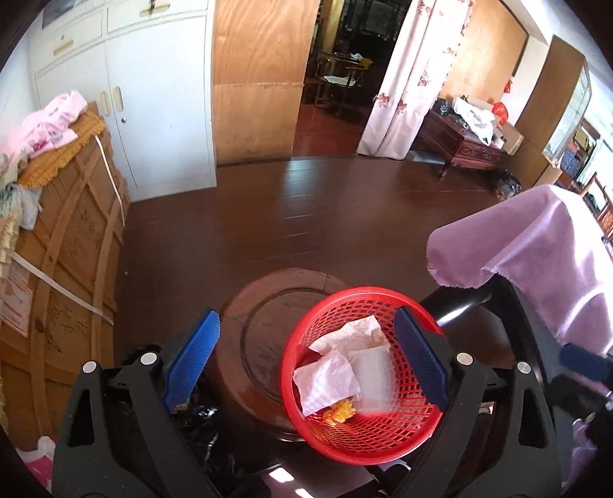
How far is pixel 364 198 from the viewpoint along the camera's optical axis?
52.75 inches

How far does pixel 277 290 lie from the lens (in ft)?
1.444

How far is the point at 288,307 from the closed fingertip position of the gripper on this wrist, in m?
0.307

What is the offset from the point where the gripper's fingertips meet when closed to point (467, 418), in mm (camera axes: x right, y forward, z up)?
(43, -92, -11)

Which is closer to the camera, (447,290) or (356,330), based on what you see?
(356,330)

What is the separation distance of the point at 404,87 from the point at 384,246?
118.2cm

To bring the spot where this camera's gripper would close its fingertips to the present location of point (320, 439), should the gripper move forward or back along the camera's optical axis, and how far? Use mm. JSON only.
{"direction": "forward", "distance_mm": 38}

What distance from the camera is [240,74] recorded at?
39.21 inches

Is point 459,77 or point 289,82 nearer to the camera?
point 289,82

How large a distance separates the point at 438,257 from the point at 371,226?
893 mm

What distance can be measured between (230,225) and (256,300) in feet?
2.220

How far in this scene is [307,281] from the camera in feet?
1.512

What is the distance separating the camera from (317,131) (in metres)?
1.972

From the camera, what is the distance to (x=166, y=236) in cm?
91.0

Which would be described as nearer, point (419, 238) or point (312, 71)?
point (419, 238)

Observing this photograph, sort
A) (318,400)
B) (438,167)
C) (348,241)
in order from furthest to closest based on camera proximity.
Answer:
(438,167) → (348,241) → (318,400)

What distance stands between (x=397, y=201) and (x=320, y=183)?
0.493 m

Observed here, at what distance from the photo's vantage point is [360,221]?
1218 millimetres

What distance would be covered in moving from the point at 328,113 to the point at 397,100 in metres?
1.078

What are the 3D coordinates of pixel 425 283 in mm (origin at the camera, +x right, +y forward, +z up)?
(571, 1029, -184)

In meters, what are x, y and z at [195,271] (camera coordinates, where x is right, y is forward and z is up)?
(-0.438, 0.851, -0.103)

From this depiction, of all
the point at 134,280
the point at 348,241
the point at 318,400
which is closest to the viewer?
the point at 318,400

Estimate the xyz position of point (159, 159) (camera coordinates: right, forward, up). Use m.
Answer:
(-0.689, 0.891, 0.397)

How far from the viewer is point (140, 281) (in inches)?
29.96

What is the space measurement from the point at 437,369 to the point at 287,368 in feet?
0.564

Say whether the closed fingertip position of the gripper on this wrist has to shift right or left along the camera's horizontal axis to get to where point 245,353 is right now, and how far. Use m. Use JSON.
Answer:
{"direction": "left", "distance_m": 0.105}

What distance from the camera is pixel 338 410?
0.292 m
